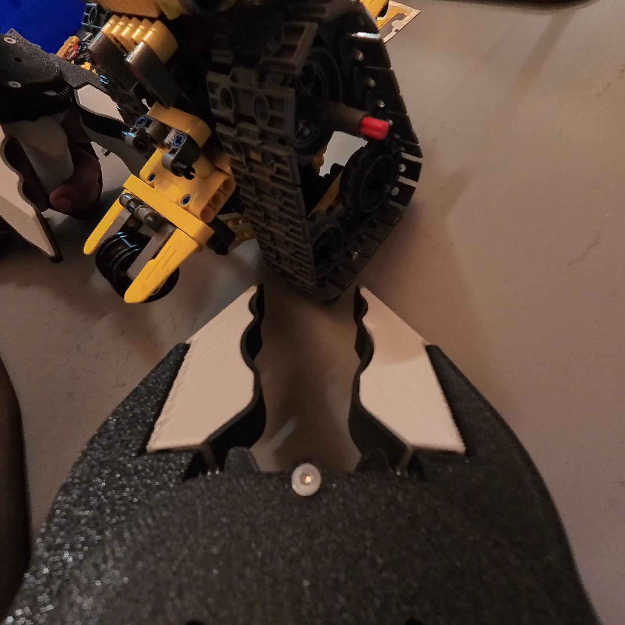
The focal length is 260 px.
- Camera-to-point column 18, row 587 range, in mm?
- Roughly 166 mm.
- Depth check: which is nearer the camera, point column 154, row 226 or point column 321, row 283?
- Point column 154, row 226.
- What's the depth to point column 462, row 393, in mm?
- Roughly 75 mm.
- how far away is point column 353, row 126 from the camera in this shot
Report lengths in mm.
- Roughly 89 mm.
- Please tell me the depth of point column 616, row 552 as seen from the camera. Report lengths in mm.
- Roughly 97 mm.
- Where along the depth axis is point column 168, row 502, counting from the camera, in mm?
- Roughly 49 mm.
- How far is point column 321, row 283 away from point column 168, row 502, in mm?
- Roughly 125 mm.
